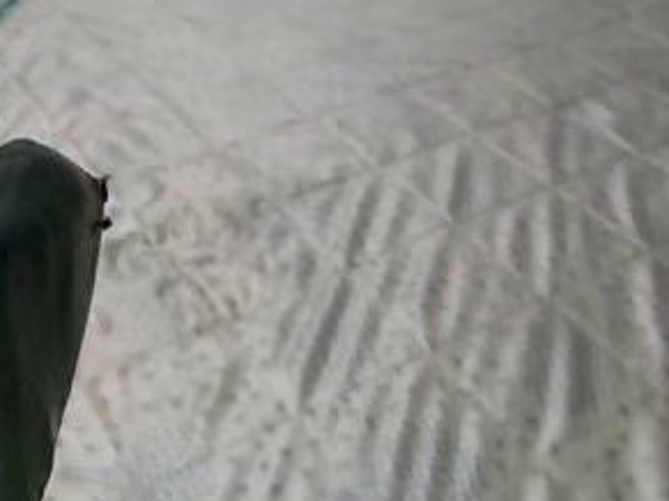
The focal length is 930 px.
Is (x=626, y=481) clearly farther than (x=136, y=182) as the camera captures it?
No

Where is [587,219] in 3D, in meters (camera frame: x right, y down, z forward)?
(0.190, -0.024, 0.712)

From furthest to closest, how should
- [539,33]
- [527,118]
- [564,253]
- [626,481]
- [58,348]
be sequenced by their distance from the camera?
1. [539,33]
2. [527,118]
3. [564,253]
4. [626,481]
5. [58,348]

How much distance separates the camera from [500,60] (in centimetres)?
91.2

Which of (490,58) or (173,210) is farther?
(490,58)

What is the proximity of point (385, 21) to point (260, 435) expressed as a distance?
0.555 m

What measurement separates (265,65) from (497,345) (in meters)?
0.424

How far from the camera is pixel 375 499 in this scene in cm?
52.5

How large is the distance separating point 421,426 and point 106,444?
183 mm

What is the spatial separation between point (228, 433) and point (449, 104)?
1.330 feet

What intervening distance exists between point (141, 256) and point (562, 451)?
1.064 ft

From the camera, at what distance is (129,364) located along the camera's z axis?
608 mm

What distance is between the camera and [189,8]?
1021 millimetres

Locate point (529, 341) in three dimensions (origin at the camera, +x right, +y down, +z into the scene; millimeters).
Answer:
(125, 58, 615)

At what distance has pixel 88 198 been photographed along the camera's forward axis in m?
0.096

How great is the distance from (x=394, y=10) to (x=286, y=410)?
567mm

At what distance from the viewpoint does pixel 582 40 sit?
0.940m

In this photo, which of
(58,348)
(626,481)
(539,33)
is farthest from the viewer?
(539,33)

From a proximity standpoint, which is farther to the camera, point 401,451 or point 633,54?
point 633,54

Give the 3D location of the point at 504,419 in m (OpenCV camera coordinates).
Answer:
(0.100, 0.098, 0.565)

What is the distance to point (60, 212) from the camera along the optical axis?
3.46 inches

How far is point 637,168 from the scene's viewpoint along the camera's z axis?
0.763m

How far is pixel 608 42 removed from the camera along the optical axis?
0.939 metres
